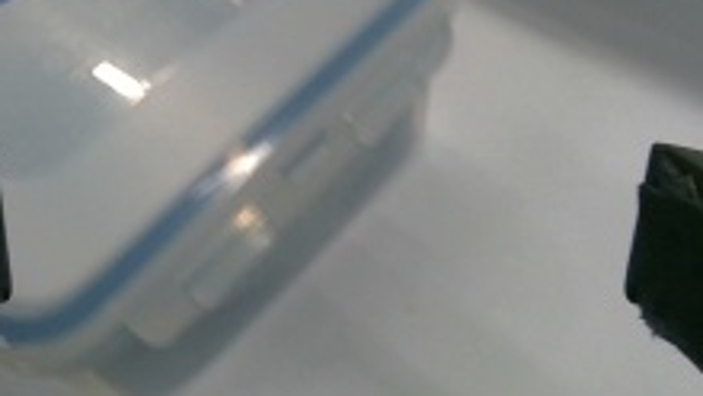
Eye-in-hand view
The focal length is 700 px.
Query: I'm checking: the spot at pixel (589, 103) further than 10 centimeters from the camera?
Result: yes
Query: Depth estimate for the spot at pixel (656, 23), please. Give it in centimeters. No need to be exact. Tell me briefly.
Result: It's roughly 22 centimeters from the lens.
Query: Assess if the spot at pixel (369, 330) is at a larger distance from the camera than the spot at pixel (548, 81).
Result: no
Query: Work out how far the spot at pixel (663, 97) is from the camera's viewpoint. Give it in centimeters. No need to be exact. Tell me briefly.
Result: Looks like 20 centimeters.
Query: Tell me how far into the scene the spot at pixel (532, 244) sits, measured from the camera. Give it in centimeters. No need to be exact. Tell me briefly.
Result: The spot at pixel (532, 244) sits about 18 centimeters away.
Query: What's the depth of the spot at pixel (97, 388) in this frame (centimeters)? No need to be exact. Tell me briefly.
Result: It's about 17 centimeters away.
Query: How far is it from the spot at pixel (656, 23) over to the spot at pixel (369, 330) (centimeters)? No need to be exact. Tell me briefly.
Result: ~13 centimeters
